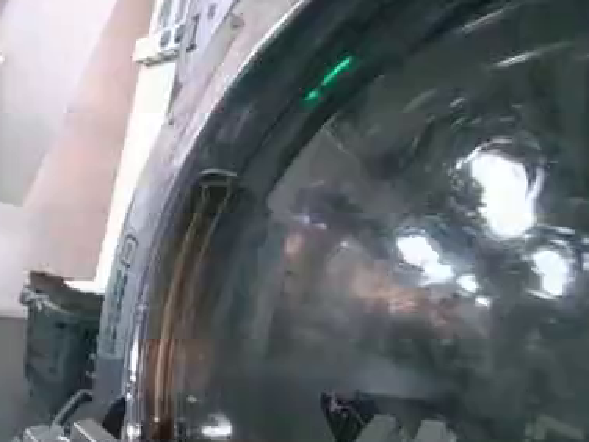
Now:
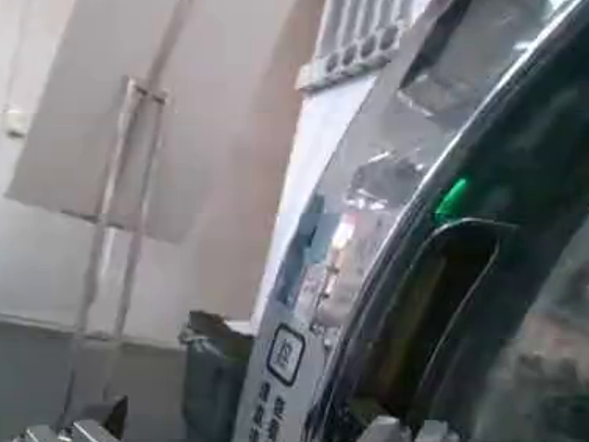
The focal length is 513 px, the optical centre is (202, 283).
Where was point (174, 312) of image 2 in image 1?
[16, 279]
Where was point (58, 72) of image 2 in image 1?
out of view
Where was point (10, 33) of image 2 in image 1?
out of view
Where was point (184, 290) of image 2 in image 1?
[26, 254]
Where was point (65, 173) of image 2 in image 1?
out of view
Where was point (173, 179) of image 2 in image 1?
[8, 139]
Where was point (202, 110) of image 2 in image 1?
[38, 72]
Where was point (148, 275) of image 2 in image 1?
out of view
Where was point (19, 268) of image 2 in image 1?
out of view
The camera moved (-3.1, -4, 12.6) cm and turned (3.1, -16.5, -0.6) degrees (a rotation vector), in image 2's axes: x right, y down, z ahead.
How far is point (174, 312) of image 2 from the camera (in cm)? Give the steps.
Same point in image 1: (16, 279)
Lens distortion: small
Corrected for the turn = (16, 279) rotated by (-3.1, 16.5, 0.6) degrees = (171, 305)
Parallax in y = 305 - 312 = -7 px, too small to triangulate
Estimated depth: about 324.7 cm
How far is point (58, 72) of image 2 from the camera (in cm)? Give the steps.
Same point in image 1: out of view, so can't triangulate
Estimated depth: about 125.9 cm
